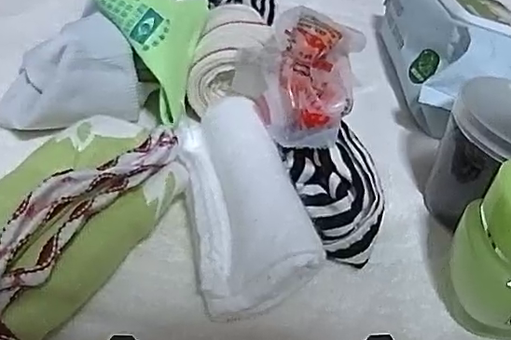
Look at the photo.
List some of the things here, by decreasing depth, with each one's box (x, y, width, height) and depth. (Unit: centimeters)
1. white rolled towel: [186, 3, 87, 113]; 29.0 cm
2. clear plastic candy bag: [233, 7, 133, 140]; 25.1 cm
3. white rolled towel: [178, 97, 147, 223]; 20.6 cm

